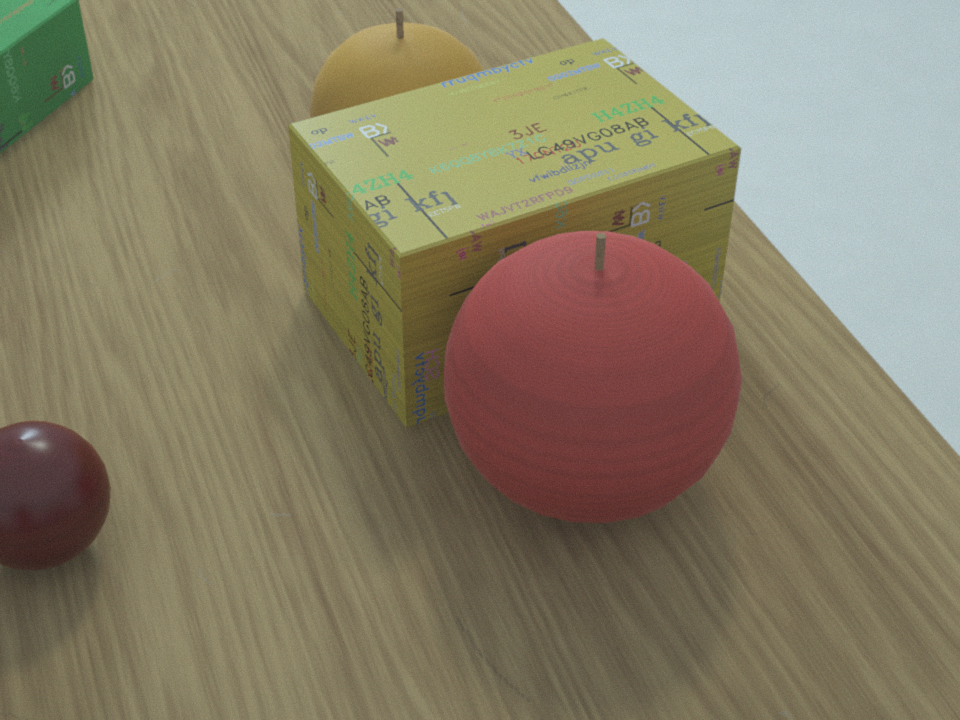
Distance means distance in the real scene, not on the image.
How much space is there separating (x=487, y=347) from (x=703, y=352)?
0.180ft

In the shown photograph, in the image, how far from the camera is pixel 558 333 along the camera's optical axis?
366 millimetres

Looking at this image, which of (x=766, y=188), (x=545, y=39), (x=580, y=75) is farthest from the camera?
(x=766, y=188)

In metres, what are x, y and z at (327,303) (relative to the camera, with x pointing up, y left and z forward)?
(0.018, 0.049, 0.470)

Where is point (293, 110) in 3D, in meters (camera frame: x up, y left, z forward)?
(0.098, 0.074, 0.577)

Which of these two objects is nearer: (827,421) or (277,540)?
(277,540)

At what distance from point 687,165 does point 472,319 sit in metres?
0.09

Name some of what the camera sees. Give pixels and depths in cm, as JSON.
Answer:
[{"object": "box", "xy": [492, 193], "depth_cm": 41.9}]

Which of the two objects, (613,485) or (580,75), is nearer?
(613,485)

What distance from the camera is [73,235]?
514 mm

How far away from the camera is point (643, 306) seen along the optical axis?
1.210 ft

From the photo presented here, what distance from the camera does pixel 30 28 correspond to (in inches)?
21.68

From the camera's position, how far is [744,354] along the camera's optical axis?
0.47m

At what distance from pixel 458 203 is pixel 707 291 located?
0.08 m

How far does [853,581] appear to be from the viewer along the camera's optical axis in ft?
1.30

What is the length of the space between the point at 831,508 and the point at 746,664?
0.06 m

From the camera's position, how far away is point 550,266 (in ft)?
1.25

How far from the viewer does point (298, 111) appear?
577mm
